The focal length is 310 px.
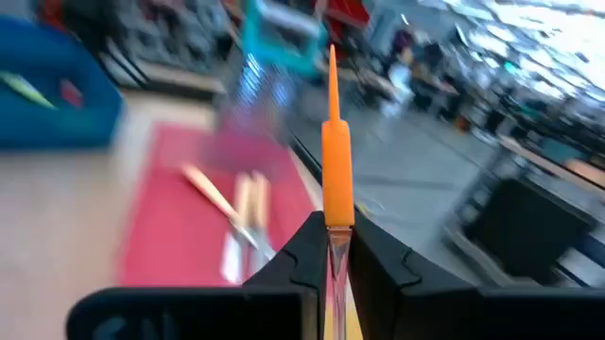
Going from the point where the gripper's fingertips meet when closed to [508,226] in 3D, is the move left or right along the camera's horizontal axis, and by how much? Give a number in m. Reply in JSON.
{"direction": "right", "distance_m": 1.215}

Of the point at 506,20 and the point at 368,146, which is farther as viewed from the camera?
the point at 506,20

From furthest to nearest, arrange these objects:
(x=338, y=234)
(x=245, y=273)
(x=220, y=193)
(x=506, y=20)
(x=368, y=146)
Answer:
(x=506, y=20), (x=368, y=146), (x=220, y=193), (x=245, y=273), (x=338, y=234)

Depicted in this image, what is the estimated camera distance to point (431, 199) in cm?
270.7

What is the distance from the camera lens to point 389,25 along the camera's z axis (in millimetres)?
3970

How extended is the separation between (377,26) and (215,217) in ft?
13.781

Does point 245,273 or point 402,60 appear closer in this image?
point 245,273

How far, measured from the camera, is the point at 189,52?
1929mm

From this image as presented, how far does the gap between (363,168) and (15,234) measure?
8.609 ft

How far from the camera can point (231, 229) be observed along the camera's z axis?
0.369 m

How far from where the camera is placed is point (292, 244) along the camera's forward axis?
0.077 m

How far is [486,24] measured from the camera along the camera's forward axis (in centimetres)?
401.2

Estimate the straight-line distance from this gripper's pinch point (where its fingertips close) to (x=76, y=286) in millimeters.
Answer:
254

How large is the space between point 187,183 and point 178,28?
5.865 ft

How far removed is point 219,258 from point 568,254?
191.8cm

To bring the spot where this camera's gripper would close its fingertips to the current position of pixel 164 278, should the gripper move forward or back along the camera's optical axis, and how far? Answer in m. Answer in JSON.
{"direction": "forward", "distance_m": 0.172}

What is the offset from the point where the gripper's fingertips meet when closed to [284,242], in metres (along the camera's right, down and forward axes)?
(-0.035, 0.072, 0.272)

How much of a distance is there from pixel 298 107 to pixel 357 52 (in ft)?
12.584

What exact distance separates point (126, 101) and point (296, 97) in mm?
326

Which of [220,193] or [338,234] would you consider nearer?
[338,234]

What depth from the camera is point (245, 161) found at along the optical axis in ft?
1.504

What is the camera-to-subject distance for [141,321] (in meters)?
0.035

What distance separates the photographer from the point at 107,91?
44.0 centimetres

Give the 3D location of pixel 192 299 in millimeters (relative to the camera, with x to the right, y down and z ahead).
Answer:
(-12, 15, 34)

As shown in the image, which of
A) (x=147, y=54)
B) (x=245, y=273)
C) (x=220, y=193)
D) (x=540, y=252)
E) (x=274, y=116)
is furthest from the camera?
(x=147, y=54)

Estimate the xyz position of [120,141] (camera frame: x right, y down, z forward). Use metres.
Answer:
(-0.270, -0.042, 0.443)

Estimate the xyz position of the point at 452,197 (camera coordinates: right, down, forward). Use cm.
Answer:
(143.4, 27.1, 291.6)
